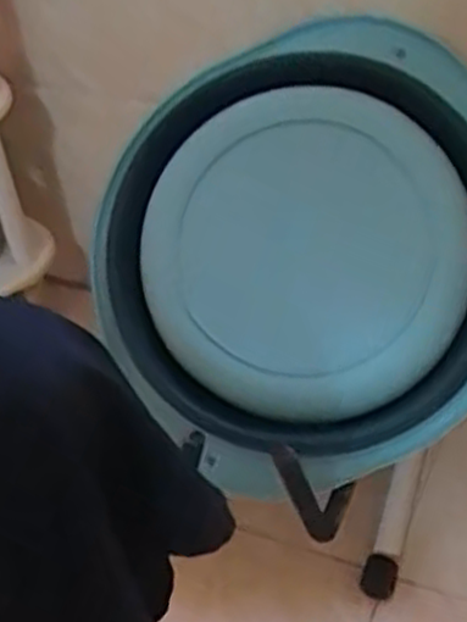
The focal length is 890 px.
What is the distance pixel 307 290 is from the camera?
745mm

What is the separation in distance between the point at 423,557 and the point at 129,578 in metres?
0.475

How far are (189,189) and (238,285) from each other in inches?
3.75

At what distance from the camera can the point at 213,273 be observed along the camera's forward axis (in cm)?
74.9

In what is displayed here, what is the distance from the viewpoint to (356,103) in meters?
0.744

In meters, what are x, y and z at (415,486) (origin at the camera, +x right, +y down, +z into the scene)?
(0.193, 0.186, 0.923)

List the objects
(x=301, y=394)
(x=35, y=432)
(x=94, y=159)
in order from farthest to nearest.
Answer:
(x=94, y=159) → (x=301, y=394) → (x=35, y=432)

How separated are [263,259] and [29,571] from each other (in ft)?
1.319

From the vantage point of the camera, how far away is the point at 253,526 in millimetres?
854

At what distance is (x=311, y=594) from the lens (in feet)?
2.591

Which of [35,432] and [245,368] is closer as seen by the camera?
[35,432]

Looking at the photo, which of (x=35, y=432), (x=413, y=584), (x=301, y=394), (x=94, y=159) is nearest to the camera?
(x=35, y=432)

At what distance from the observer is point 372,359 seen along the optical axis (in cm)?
71.6

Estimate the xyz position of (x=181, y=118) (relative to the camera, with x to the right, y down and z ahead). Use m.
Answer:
(-0.045, -0.166, 0.791)

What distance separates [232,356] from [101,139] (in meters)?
0.403

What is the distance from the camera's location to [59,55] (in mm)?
981

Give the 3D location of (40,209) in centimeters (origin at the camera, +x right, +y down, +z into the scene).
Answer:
(-23.6, -12.4, 112.7)

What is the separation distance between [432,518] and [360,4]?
1.619ft

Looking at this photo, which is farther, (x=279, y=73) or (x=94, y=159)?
(x=94, y=159)

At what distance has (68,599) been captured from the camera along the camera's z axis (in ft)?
1.351

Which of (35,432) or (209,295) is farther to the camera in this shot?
(209,295)

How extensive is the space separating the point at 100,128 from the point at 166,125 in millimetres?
236

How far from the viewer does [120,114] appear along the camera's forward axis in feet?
3.261
